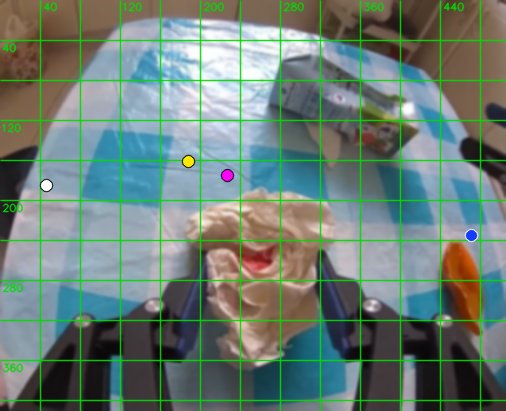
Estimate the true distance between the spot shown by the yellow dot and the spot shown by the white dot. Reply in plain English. Around 4.2 inches, point to point.
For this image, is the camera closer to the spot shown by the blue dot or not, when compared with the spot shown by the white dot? No.
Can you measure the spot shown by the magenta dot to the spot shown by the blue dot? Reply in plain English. I'd say 9.6 inches.
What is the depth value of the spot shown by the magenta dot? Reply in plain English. The camera is 6.5 inches from the spot shown by the magenta dot.
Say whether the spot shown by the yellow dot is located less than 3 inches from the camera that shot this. No.
